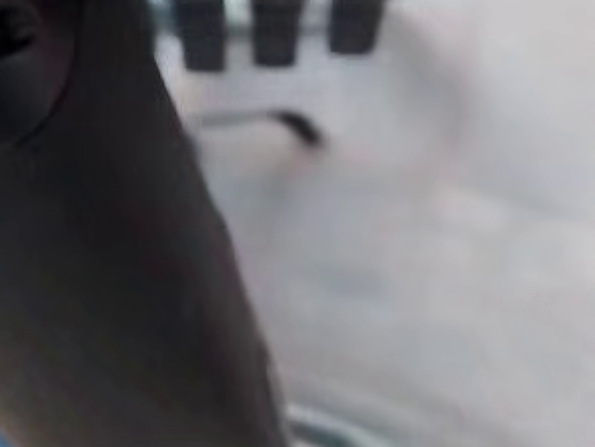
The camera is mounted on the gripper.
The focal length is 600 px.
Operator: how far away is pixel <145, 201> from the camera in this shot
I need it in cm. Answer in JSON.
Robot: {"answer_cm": 6.0}
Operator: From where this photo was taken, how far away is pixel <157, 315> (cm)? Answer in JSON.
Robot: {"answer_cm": 6.7}
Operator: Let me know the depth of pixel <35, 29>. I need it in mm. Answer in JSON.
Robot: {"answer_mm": 49}
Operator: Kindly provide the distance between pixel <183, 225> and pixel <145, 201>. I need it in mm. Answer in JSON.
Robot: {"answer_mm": 7}
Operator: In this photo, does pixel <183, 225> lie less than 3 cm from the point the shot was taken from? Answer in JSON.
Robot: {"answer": false}
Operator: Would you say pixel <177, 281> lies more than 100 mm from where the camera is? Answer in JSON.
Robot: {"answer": false}
